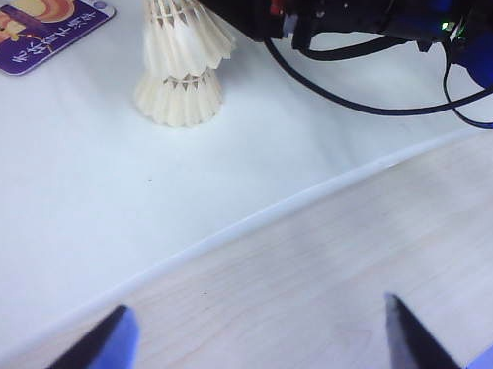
Query: tcp to the tag at pixel (28,31) along the approach axis, how far
Reply in plain English.
Result: Still 0.290m.
Query: To get my fingers lined up with the tag at pixel (28,31), which way and how far do I move sideways? Reply in plain English.
Result: 0.214m left to line up with the tag at pixel (28,31).
